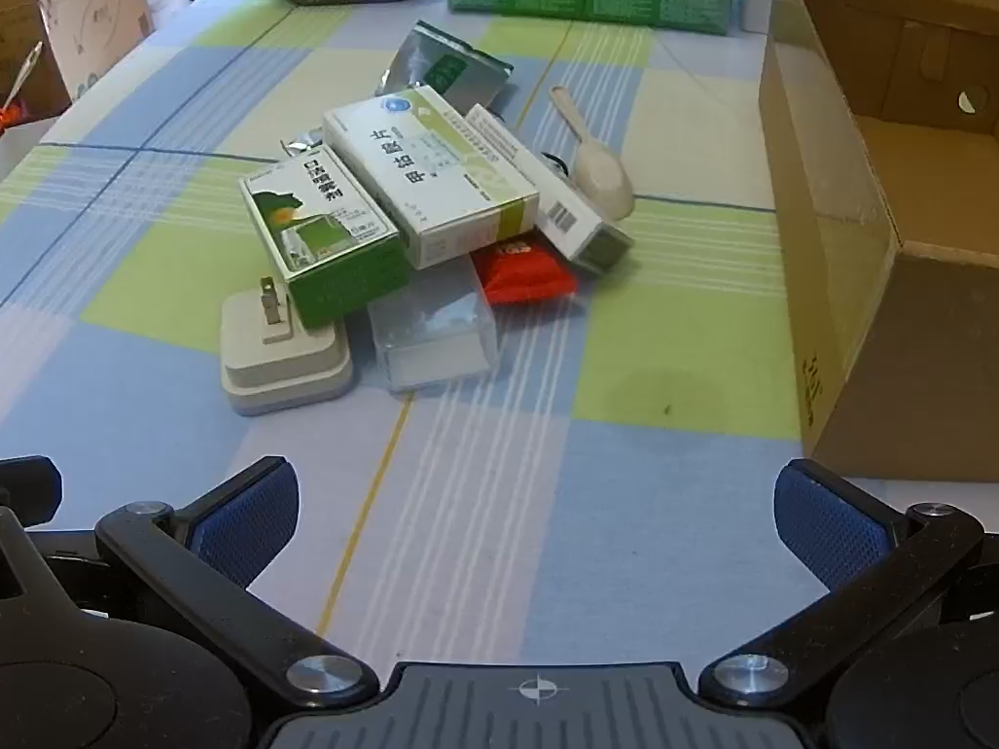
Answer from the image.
If this image were rotated 180 degrees, on which side of the red packet near (525,274) would the white plug adapter near (287,362) be, right or left?
[A] right [B] left
Answer: A
To reach the white plug adapter near (287,362) from the image centre, should the gripper move towards or away from the image's left edge?
[A] away from [B] towards
Answer: B
